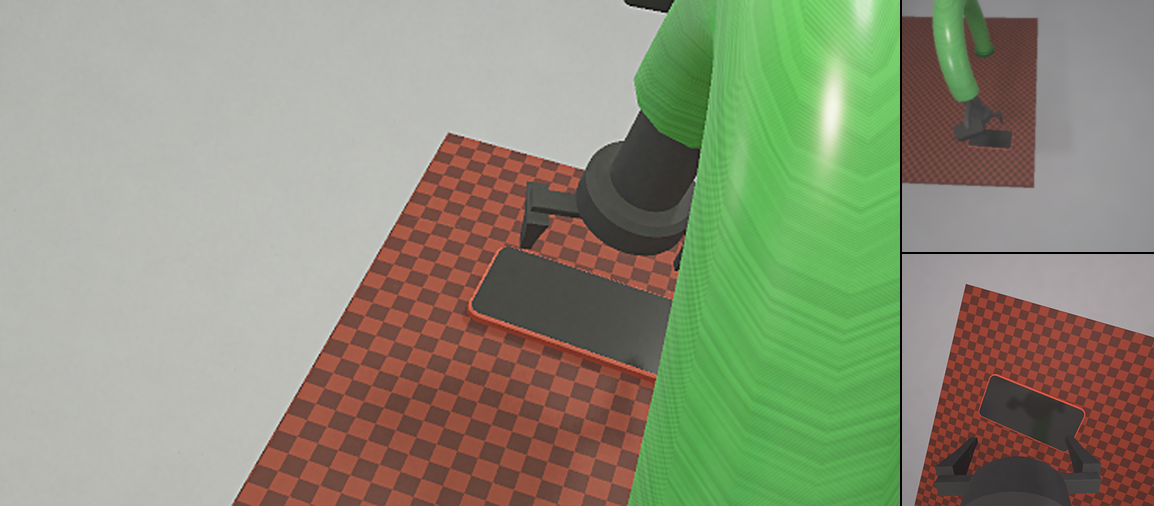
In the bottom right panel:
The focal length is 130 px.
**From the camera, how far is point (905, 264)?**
That's 95.7cm.

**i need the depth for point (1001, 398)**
20.6cm or so.

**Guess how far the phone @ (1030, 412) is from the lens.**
I'd estimate 20.2cm.

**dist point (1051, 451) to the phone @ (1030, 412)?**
roughly 7.4cm

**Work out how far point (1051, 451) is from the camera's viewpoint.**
Somewhere near 21.3cm.

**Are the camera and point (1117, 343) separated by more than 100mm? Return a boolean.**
True

